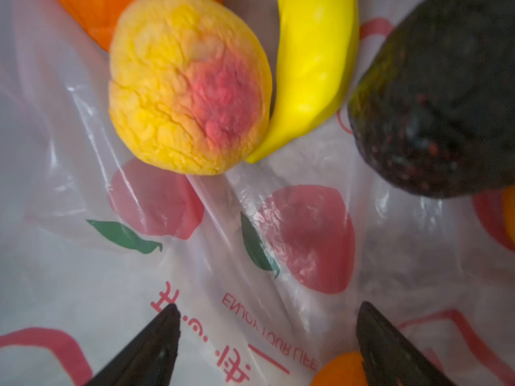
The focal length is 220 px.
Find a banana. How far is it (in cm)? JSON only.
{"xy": [319, 24], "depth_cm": 8.2}
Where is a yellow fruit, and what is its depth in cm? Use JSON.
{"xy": [191, 86], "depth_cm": 7.6}
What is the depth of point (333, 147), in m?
0.11
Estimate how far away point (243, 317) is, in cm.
13.2
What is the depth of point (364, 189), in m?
0.11
